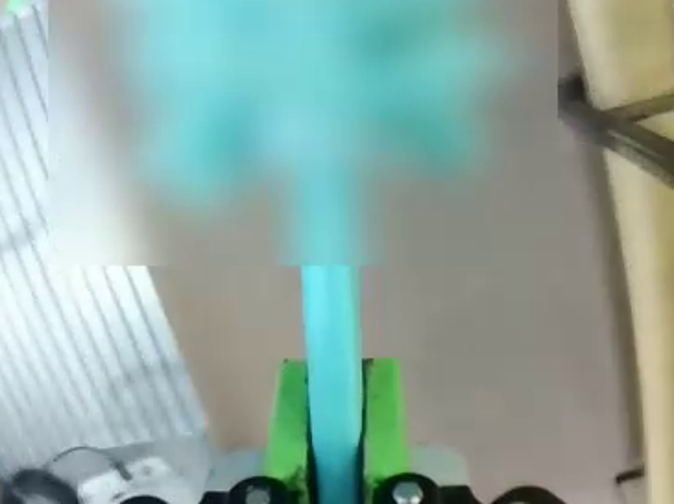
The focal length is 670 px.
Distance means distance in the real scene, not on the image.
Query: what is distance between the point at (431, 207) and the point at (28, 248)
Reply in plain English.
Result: Straight-line distance, the point at (431, 207) to the point at (28, 248): 0.541 metres.
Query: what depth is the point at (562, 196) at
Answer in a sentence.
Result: Seen from the camera, the point at (562, 196) lies at a depth of 0.566 metres.
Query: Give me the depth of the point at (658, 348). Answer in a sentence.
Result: Looking through the camera, the point at (658, 348) is about 0.429 metres away.
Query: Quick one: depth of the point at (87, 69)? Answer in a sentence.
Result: The z-distance from the camera to the point at (87, 69) is 0.591 metres.
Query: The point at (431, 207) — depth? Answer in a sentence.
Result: From where the picture was taken, the point at (431, 207) is about 0.586 metres away.
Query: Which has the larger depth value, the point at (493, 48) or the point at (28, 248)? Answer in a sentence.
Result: In terms of distance to the camera, between the point at (493, 48) and the point at (28, 248) the larger belongs to the point at (28, 248).
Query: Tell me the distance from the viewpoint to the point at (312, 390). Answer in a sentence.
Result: The point at (312, 390) has a depth from the camera of 0.130 metres.
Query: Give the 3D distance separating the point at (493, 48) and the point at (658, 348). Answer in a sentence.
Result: The distance of the point at (493, 48) from the point at (658, 348) is about 0.276 metres.
